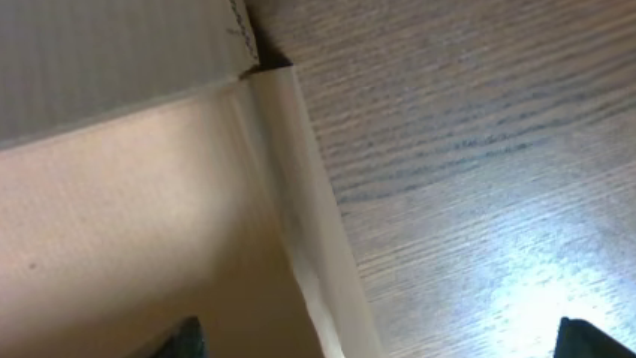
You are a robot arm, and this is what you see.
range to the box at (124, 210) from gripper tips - 14.1 centimeters
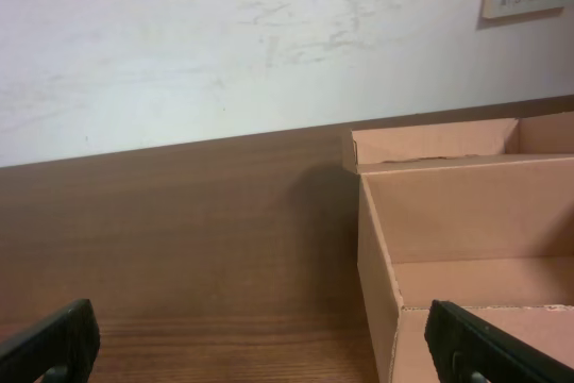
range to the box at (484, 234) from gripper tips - 27.7 centimeters
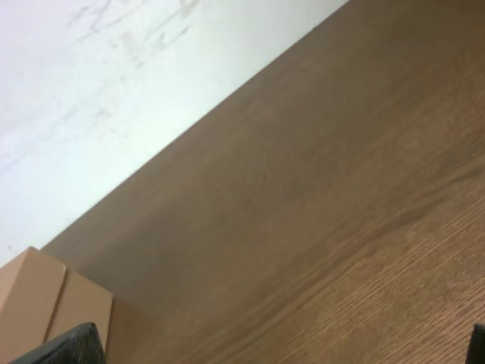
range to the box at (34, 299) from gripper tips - 32.3 centimeters
